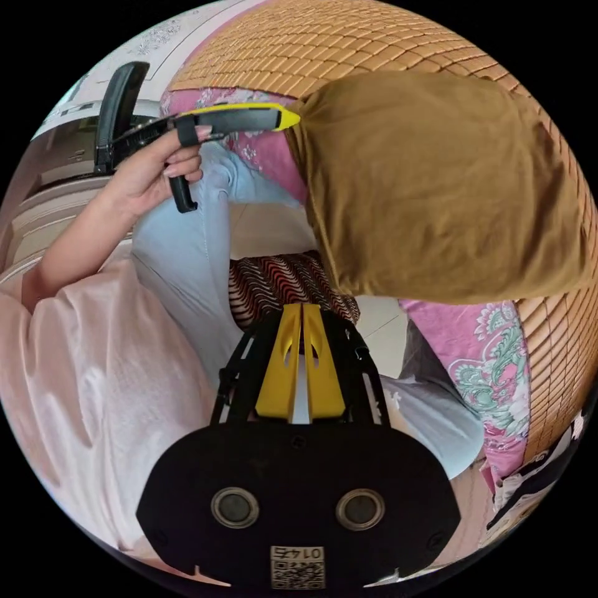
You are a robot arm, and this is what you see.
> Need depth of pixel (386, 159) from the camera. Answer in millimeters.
Approximately 93 mm
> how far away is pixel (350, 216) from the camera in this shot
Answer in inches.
Approximately 5.4 in
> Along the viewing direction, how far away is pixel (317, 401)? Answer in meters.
Approximately 0.061 m
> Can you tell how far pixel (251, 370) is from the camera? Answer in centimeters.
Approximately 7.2 cm
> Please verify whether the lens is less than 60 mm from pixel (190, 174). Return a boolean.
False
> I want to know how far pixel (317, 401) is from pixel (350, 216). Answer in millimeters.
Approximately 141 mm
